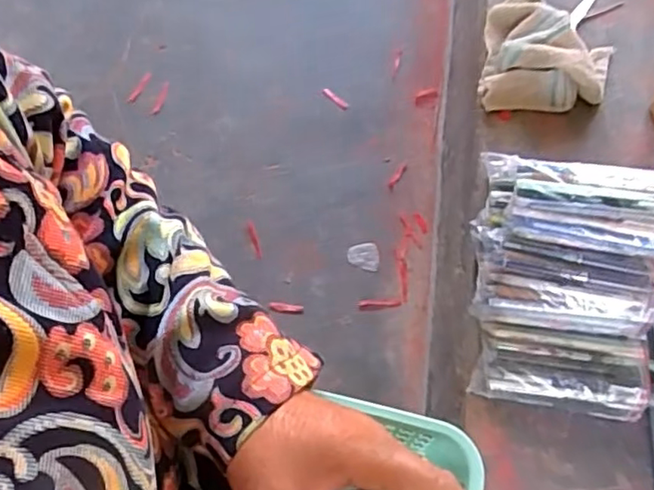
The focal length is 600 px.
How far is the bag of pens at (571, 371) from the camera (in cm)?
61.8
